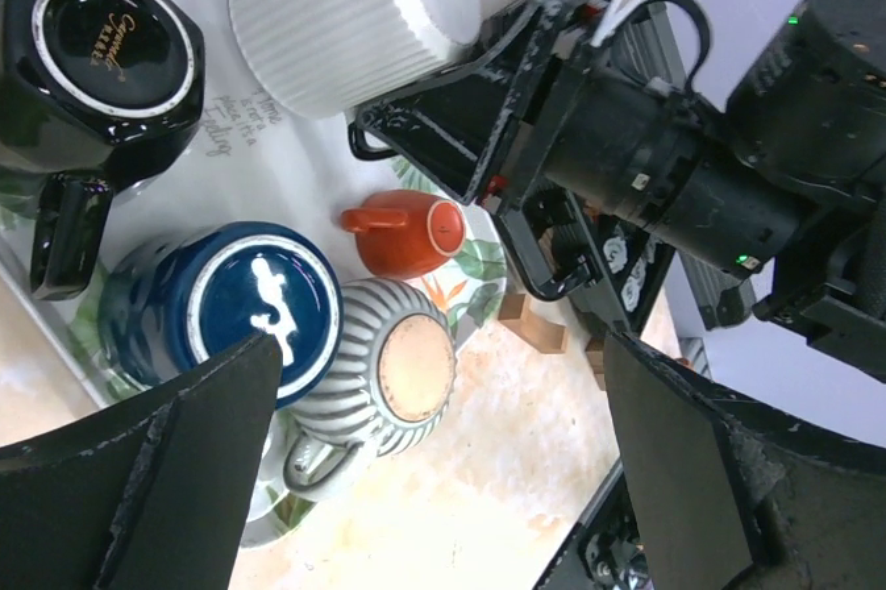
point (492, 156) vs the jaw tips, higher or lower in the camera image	Higher
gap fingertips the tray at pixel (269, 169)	234 mm
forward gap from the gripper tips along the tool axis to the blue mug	62 mm
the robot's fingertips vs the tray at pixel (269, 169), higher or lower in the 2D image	Lower
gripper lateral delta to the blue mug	Left by 87 mm
